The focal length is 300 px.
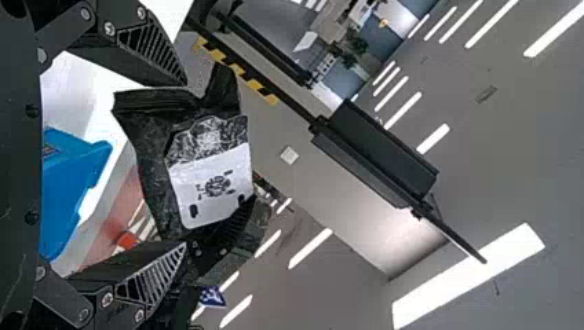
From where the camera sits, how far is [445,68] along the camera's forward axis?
5948 millimetres

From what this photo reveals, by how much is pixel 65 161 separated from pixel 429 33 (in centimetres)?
1088.6

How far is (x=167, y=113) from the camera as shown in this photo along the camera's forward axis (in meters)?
0.183

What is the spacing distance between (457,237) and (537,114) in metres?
1.848

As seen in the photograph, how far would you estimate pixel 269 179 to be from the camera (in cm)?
267.7

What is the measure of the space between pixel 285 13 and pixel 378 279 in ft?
11.323

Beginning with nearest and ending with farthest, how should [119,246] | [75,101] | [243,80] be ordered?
[75,101] < [243,80] < [119,246]

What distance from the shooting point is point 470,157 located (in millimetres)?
3137

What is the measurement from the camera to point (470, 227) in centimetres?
243.3

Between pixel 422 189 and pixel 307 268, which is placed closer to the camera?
pixel 422 189

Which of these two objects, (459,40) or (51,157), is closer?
(51,157)

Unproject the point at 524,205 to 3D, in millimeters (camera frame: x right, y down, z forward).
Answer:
(1676, 303, 2136)

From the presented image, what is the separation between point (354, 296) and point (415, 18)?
1136.9cm

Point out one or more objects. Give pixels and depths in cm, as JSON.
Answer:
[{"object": "white label", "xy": [216, 186], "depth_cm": 21.8}]

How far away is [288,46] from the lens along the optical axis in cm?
560.8

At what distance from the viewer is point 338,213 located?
8.757 feet

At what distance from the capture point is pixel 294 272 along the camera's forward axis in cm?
498.2

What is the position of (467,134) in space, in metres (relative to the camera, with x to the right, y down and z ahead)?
(2.075, -0.355, 3.510)
